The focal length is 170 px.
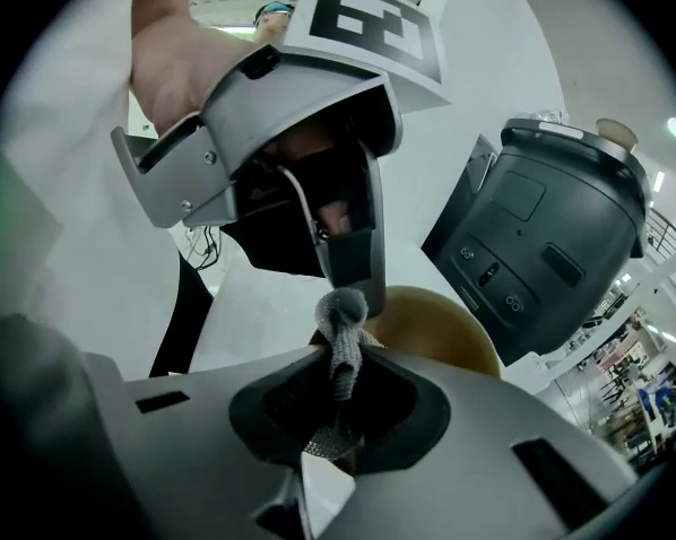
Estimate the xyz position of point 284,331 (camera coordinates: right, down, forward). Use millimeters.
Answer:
(-79, 90, 238)

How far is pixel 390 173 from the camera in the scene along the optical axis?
377 mm

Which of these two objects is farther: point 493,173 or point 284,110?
point 493,173

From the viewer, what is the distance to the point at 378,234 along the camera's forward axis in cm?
9.0

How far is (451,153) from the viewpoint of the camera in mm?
343

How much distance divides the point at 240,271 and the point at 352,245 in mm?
259

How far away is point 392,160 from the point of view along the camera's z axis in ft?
1.17

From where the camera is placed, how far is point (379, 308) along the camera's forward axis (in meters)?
0.12

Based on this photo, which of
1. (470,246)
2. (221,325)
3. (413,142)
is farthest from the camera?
(470,246)

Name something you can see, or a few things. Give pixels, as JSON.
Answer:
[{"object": "grey cloth", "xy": [344, 321]}]

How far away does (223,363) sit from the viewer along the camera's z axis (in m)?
0.16

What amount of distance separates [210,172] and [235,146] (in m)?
0.03

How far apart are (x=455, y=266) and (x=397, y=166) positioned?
0.41m

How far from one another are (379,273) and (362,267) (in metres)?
0.01

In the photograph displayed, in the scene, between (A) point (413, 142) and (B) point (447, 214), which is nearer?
(A) point (413, 142)

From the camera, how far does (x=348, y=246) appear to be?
9.3 centimetres

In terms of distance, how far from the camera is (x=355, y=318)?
0.09m

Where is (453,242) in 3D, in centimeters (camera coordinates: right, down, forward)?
(44.2, -10.4, 56.6)
